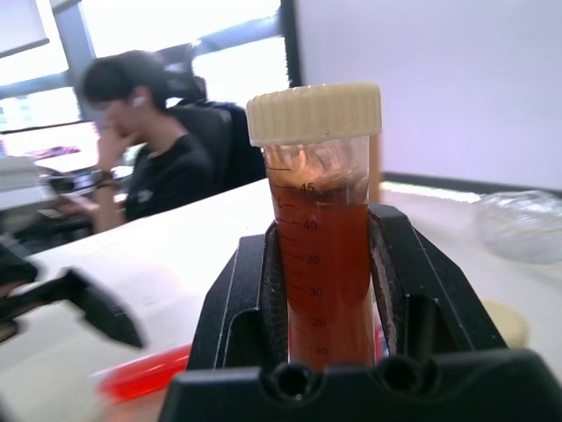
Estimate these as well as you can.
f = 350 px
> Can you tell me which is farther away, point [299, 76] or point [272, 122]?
point [299, 76]
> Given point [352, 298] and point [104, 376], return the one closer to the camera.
point [352, 298]
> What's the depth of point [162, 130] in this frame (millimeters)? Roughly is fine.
approx. 918 millimeters
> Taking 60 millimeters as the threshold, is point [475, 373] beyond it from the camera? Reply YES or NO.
NO
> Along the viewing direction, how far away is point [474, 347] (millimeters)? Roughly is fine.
approx. 61 millimeters
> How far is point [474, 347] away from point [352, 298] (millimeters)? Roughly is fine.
approx. 34 millimeters
